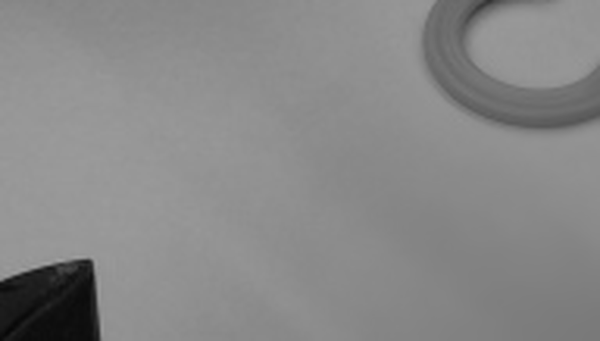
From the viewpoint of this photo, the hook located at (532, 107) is 188 mm away.
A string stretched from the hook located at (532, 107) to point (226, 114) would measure 88 mm.
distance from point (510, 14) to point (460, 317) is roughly 108 mm
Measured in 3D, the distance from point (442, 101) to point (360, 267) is 59 mm.
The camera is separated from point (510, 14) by 215 mm.
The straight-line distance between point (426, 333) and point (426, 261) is 19 mm.
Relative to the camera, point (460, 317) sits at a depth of 155 mm.
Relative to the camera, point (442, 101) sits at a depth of 197 mm.
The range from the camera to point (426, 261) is 165 mm.
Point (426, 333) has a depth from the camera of 154 mm.
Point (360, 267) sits 166 mm from the camera.
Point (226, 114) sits 204 mm from the camera.
